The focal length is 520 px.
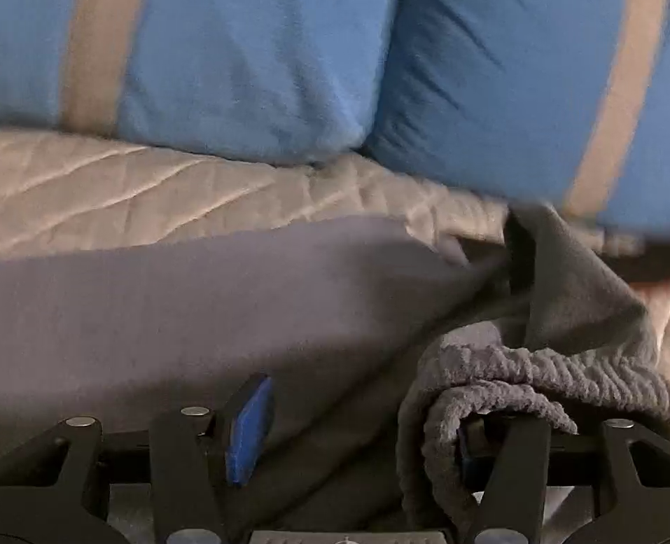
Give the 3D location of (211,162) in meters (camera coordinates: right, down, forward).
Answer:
(-0.086, -0.077, 0.355)

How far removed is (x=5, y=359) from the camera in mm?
187

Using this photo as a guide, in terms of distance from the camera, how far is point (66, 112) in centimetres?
31.6

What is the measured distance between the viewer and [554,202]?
42.7 centimetres

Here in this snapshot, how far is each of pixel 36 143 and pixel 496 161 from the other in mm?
348

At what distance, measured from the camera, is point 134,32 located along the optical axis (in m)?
0.29

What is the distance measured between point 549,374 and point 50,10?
334mm

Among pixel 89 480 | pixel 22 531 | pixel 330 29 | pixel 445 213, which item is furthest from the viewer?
pixel 445 213

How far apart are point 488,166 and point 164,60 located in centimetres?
25.7

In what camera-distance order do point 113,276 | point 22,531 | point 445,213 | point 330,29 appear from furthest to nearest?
point 445,213 > point 330,29 > point 113,276 > point 22,531

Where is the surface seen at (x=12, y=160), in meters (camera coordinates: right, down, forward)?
(-0.218, -0.075, 0.301)

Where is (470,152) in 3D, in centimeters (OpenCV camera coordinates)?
(10.5, -9.4, 39.4)

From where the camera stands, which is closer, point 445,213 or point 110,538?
point 110,538

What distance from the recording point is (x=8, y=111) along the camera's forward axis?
0.993 feet

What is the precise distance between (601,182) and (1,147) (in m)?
0.48

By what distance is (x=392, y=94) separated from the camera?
1.264 ft

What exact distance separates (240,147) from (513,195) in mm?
225

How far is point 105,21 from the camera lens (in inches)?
11.09

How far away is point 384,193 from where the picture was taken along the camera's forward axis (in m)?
0.38

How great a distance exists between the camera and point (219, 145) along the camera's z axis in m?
0.35

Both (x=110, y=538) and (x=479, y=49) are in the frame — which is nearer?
(x=110, y=538)

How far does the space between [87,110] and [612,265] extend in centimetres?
42.5

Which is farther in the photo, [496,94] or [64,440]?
[496,94]
